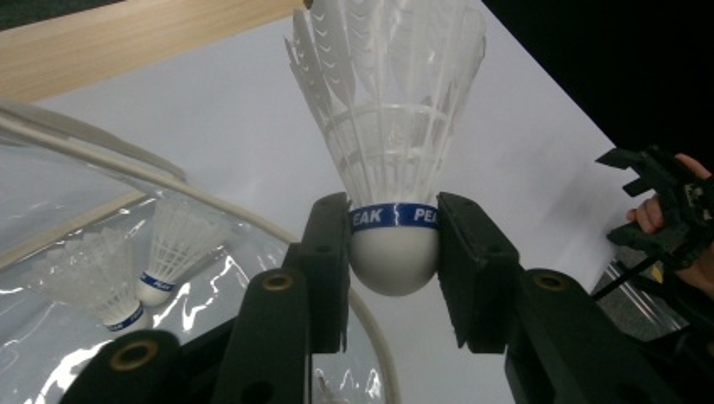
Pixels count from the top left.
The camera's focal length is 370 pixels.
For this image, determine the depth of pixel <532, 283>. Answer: ~3 inches
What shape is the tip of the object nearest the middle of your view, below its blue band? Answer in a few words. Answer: Rounded, like a dome
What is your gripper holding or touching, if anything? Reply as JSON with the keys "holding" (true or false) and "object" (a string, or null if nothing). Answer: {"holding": true, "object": "white shuttlecock with a blue band"}
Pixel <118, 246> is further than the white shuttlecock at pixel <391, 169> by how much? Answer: ~7 inches
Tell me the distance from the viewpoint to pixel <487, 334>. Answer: ~3 inches
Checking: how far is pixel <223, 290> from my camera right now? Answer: ~12 inches
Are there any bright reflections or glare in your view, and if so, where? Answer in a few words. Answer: Yes, on the clear plastic at lower left
